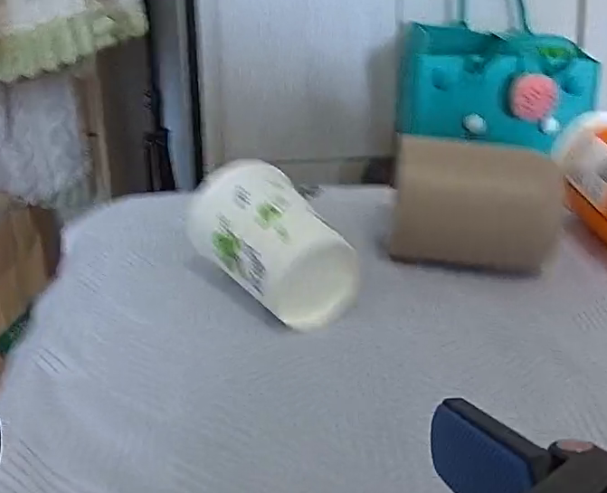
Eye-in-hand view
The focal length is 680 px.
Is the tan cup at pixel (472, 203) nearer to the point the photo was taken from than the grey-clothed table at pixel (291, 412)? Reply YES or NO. NO
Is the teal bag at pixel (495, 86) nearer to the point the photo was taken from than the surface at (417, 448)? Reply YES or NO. NO
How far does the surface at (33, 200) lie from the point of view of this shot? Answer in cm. approx. 103.8cm
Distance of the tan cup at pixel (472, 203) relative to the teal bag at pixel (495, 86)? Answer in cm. approx. 58.4cm
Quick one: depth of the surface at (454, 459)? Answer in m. approx. 0.130m
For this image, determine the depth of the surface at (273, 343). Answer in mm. approx. 336mm
